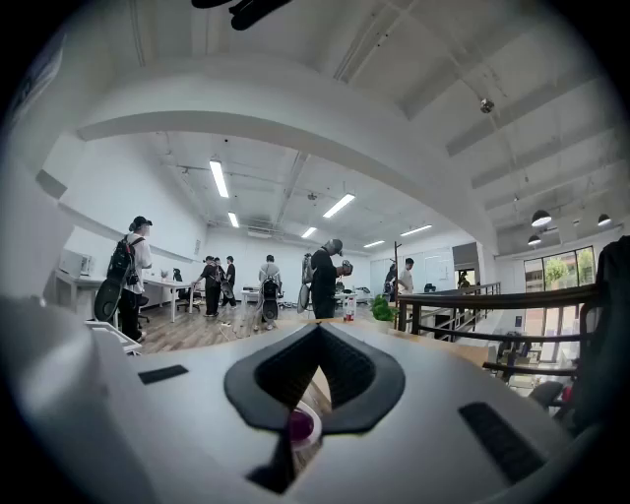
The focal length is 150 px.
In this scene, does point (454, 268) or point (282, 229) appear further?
point (282, 229)

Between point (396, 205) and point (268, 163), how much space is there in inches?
147.77

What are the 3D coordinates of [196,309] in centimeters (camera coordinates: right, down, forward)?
(-342.0, 163.6, 329.8)

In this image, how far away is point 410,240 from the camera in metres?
5.453

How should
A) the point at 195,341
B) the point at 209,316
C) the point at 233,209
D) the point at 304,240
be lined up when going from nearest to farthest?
the point at 195,341 → the point at 209,316 → the point at 233,209 → the point at 304,240

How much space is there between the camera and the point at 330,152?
1075 millimetres

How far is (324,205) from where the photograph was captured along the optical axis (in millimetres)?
4619

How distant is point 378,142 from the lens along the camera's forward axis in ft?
4.003

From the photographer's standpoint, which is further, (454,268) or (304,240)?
(304,240)

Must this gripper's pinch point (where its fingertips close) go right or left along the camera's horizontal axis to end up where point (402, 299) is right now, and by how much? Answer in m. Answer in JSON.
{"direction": "right", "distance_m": 0.661}

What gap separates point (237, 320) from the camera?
9.981 ft

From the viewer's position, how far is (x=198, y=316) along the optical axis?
2796 millimetres

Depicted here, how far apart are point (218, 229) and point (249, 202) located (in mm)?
2601

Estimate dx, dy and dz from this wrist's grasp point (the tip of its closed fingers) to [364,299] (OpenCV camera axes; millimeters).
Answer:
(1821, 1901, 5550)

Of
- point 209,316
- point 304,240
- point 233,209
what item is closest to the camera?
point 209,316

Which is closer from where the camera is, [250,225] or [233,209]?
[233,209]

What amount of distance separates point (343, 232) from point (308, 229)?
79.32 inches

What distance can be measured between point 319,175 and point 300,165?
2.091ft

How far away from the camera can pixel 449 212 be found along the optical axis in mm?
1687

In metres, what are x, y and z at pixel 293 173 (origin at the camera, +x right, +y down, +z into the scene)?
(-0.561, -1.703, 3.047)

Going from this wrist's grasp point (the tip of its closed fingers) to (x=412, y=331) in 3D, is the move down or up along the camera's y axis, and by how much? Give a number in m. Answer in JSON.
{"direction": "down", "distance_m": 0.538}

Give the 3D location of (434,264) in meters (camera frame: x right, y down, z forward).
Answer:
(3.986, 0.465, 4.397)

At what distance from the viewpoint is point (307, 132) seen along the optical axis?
90.8 cm

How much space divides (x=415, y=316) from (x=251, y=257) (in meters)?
6.076

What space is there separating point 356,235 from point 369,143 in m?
5.618

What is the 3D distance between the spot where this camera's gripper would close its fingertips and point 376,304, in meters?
0.974

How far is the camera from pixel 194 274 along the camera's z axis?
4722 mm
